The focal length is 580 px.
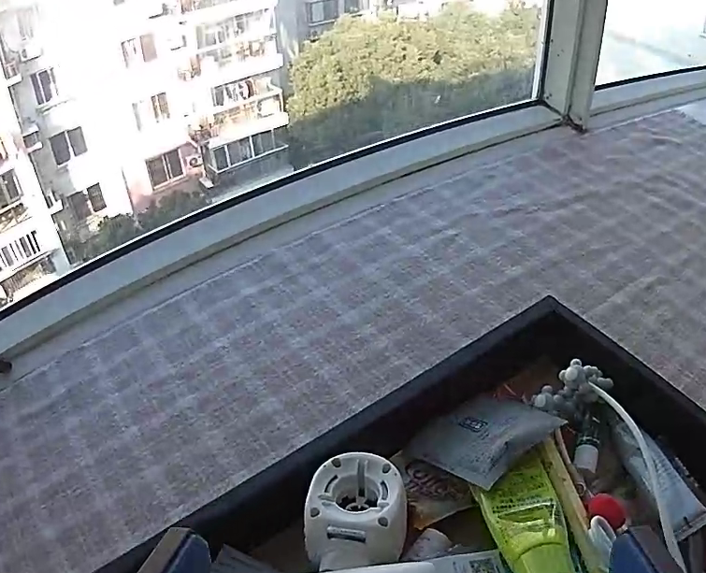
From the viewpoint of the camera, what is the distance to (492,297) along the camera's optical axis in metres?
0.467

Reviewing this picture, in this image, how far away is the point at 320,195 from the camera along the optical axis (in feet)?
1.900

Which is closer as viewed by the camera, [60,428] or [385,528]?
[385,528]

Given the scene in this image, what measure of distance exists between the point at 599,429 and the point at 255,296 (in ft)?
0.966

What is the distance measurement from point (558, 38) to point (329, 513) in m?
0.662

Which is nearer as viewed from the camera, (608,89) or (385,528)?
(385,528)

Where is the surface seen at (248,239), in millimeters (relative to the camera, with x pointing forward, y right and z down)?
(550, -101, -46)

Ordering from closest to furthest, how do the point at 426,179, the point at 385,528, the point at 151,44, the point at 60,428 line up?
1. the point at 385,528
2. the point at 60,428
3. the point at 151,44
4. the point at 426,179

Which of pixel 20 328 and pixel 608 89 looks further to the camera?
pixel 608 89

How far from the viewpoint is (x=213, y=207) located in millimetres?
556

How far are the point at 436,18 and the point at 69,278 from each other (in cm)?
46.2

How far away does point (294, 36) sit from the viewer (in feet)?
1.687

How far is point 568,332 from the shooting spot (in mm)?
377

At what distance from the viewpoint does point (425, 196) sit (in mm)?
594

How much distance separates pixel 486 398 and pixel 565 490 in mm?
92

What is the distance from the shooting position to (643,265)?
49.4 centimetres

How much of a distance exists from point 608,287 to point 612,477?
0.662 feet

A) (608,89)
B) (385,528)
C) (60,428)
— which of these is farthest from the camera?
(608,89)

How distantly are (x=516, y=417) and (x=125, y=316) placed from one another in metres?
0.339

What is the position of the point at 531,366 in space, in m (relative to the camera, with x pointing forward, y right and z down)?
(0.395, 0.127, 0.056)

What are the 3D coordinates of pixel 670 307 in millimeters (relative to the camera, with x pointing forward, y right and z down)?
(448, 275, 11)

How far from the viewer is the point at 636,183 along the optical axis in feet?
2.019

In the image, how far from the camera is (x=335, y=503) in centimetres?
28.0
